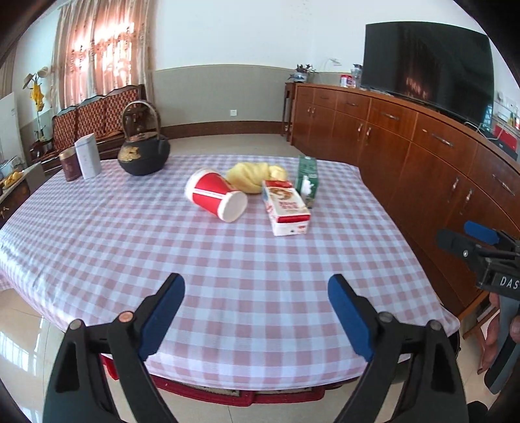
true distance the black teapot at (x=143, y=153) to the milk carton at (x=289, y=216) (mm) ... 369
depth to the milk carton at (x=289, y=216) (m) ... 0.27
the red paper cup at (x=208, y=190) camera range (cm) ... 29
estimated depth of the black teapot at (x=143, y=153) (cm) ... 40
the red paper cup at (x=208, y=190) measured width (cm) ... 5
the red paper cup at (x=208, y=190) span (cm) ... 10
